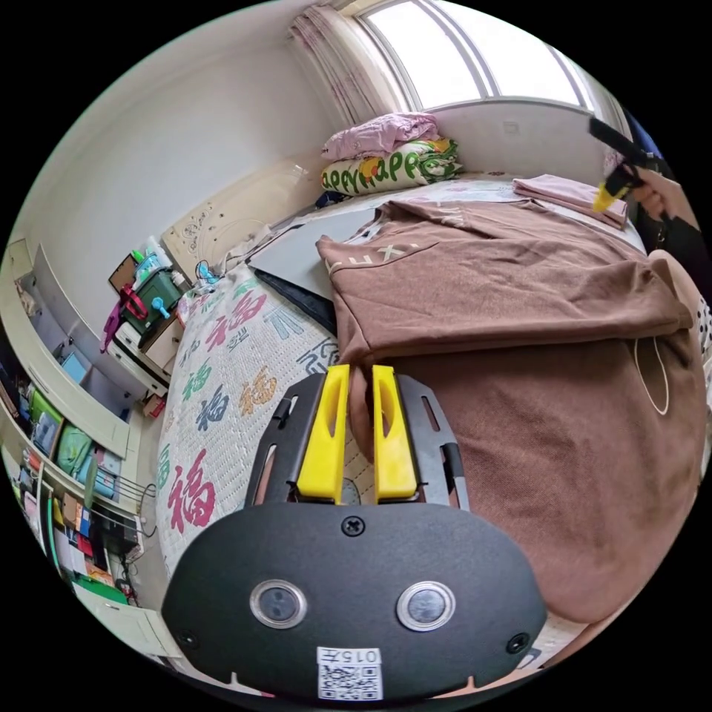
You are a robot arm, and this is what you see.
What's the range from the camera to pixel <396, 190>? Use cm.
About 91.6cm.
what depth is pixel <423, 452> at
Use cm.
About 7.1cm.
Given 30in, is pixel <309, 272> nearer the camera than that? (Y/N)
Y.
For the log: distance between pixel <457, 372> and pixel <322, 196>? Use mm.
About 1733mm.
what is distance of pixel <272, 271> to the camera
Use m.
About 0.507m.
